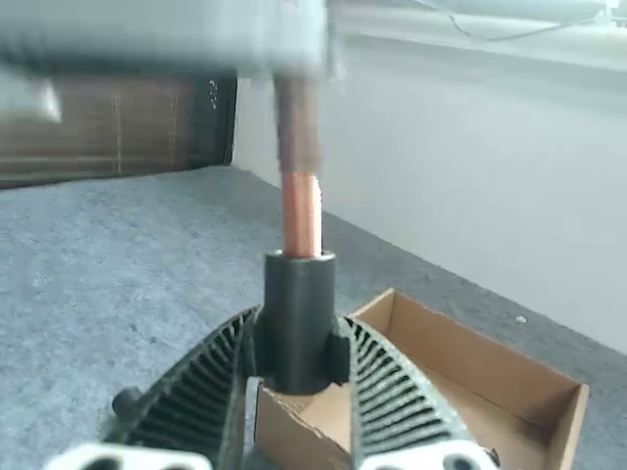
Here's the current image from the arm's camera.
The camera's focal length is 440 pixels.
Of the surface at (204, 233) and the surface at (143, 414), the surface at (204, 233) is lower.
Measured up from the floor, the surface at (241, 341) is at 16.1 cm.
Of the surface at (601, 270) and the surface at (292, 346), the surface at (292, 346) is higher.
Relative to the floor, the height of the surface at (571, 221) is 10.4 cm.
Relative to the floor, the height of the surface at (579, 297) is 3.4 cm.
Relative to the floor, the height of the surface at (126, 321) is 0.0 cm.
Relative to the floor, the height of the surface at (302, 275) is 17.7 cm.
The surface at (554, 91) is 21.6 cm above the floor.
